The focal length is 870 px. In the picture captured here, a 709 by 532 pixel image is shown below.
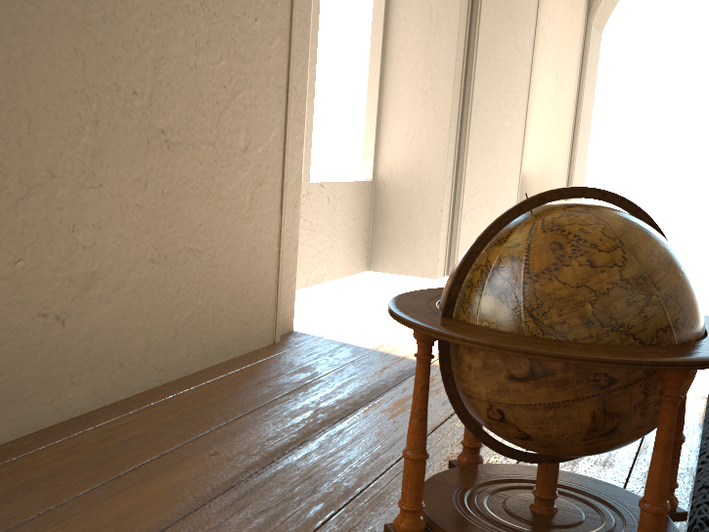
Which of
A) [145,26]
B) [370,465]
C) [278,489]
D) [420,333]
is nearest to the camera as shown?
[420,333]

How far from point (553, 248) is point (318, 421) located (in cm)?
239

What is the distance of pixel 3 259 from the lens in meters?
4.03

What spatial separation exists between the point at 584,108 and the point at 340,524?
16.1 meters

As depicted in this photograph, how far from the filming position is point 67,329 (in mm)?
4494

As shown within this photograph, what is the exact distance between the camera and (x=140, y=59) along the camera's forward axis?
4834 millimetres

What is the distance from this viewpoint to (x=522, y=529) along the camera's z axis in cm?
306

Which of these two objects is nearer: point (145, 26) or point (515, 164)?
point (145, 26)

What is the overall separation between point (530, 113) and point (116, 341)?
14.3 m

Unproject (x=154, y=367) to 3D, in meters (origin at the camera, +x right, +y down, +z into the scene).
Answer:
(-1.24, 0.62, 5.25)

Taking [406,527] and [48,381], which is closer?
[406,527]

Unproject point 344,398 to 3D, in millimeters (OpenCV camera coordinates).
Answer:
(-61, 822, 5347)

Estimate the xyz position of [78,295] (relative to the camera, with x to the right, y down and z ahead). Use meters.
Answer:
(-1.47, 0.16, 4.55)

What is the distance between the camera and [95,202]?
4599mm

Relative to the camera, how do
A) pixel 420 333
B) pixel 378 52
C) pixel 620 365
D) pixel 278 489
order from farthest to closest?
pixel 378 52
pixel 278 489
pixel 420 333
pixel 620 365

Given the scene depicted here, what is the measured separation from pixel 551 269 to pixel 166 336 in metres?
3.15

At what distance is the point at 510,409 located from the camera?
287cm

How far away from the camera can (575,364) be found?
2546 mm

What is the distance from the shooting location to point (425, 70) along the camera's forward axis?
34.5 feet

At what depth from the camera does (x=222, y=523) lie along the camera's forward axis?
3.44 metres

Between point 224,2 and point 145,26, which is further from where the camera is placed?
point 224,2

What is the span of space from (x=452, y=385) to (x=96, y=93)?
2619 millimetres

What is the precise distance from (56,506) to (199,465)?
756mm
